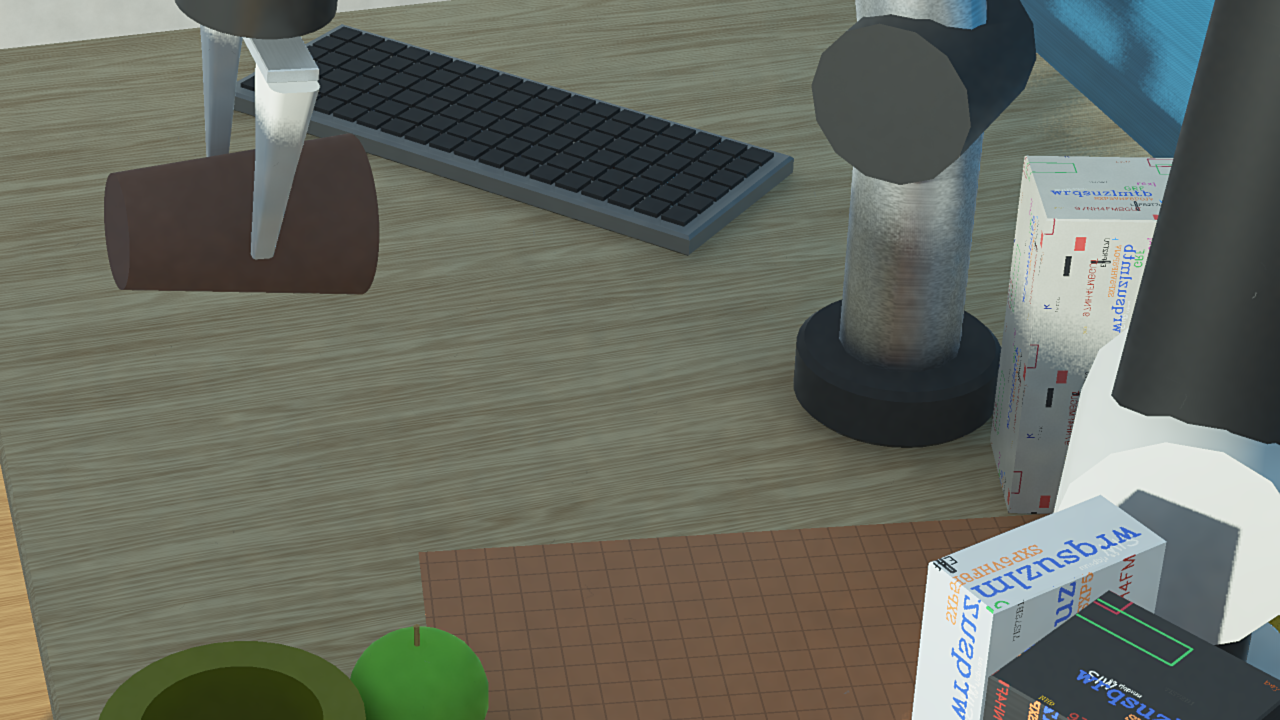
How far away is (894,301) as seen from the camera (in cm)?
127.4

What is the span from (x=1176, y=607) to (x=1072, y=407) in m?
0.216

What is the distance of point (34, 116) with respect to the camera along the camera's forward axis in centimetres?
160.3

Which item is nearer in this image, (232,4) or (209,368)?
(232,4)

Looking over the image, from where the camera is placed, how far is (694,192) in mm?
1503

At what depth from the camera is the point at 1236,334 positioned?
3.158 feet

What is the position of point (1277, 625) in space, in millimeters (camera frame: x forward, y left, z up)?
(1165, -302, -126)

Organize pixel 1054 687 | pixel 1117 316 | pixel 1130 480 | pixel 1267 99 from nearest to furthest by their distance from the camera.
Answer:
1. pixel 1054 687
2. pixel 1267 99
3. pixel 1130 480
4. pixel 1117 316

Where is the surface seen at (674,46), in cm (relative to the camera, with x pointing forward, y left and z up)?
(172.3, -2.4, 22.0)

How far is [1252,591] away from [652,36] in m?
0.839

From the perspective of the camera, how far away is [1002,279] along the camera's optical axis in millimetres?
1454

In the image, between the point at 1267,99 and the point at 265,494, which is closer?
the point at 1267,99

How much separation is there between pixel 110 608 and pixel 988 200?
0.639 meters

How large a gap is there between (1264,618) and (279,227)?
0.446 meters

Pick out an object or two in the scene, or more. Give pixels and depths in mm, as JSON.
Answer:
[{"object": "keyboard", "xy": [533, 140], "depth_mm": 1555}]

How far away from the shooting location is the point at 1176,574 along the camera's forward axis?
1006 mm

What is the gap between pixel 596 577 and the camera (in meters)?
1.193

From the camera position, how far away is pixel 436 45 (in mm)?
1714
